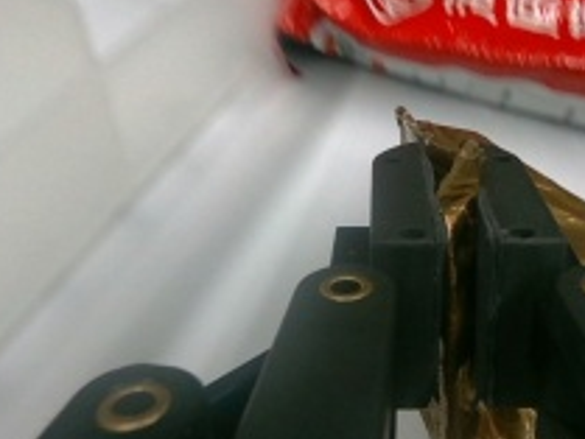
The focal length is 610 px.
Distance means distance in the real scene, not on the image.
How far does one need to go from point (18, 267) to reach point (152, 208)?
4.4 cm

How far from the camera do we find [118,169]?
0.514ft

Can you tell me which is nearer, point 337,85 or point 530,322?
point 530,322

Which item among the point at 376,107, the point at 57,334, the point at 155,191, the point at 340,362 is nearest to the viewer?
the point at 340,362

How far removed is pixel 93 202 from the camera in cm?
15.4

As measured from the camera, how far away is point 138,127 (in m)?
0.154

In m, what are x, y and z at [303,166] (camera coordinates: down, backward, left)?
(-0.016, -0.186, -0.004)

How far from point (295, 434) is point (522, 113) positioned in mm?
179

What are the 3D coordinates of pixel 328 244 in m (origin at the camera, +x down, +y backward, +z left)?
(0.007, -0.170, -0.011)

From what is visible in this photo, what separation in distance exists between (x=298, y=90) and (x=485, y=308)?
13.8 centimetres

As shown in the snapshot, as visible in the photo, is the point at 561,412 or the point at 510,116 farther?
the point at 510,116

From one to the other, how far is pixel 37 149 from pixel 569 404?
103mm

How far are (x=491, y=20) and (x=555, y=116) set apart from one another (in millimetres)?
39

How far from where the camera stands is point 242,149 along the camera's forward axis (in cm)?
18.9

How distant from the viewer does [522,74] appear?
0.586 ft

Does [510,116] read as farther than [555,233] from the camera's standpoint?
Yes

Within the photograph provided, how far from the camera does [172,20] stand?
14.4 cm

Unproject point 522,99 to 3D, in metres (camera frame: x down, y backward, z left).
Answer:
(-0.040, -0.189, -0.075)

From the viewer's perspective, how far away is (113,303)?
0.159 metres

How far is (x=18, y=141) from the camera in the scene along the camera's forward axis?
0.388 feet

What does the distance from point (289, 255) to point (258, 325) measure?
0.072 feet

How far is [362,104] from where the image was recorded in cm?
20.3

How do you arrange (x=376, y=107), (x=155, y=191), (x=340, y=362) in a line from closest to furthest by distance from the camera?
(x=340, y=362) < (x=155, y=191) < (x=376, y=107)
